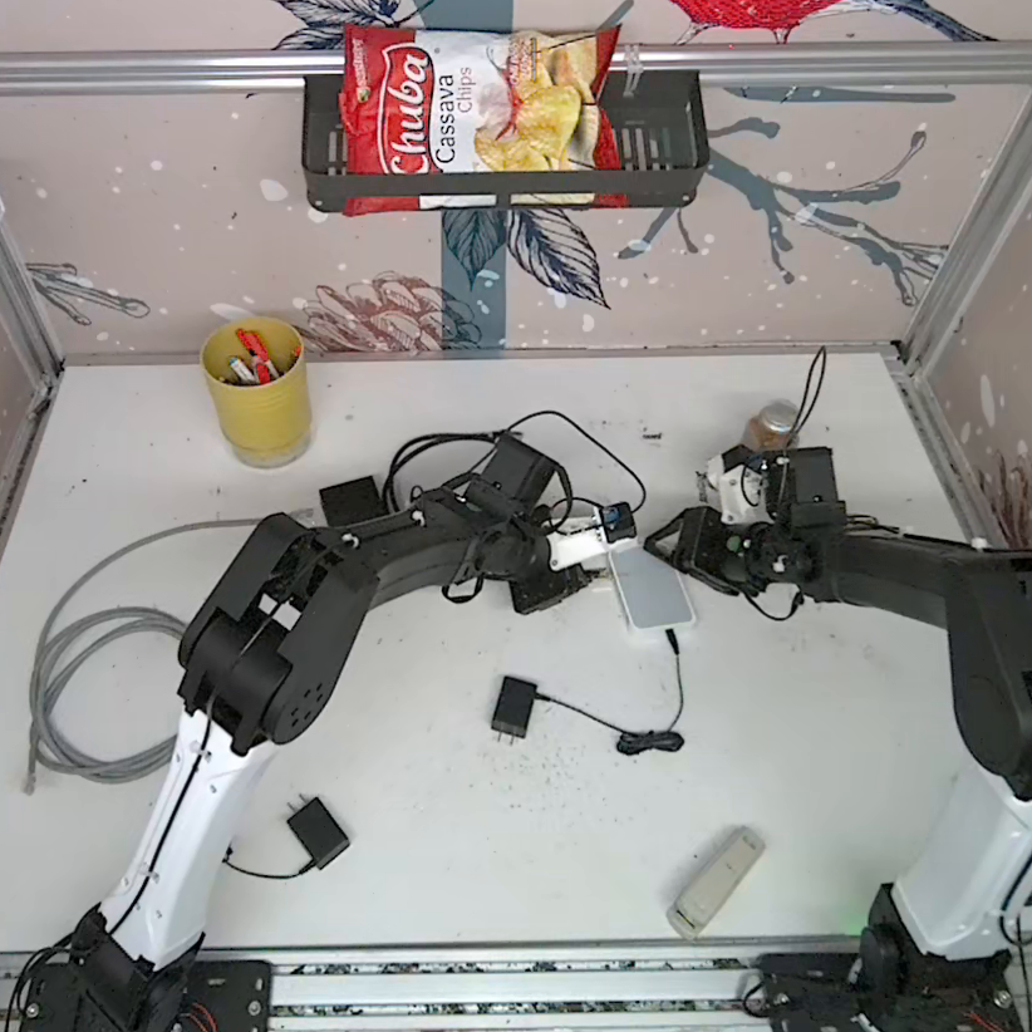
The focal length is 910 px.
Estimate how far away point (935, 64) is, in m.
0.94
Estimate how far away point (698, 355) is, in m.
1.27
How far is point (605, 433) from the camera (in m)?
1.15
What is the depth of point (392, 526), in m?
0.70
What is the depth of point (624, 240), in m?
1.16
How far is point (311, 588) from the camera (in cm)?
63.3
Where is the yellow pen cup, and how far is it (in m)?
(255, 368), 1.059 m
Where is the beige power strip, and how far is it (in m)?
(732, 860), 0.790 m
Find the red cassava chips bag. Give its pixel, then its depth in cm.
(412, 99), 88.8 cm
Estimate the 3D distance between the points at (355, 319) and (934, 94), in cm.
73.0
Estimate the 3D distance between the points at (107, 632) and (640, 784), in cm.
56.7
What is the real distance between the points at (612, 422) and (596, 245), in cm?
22.6
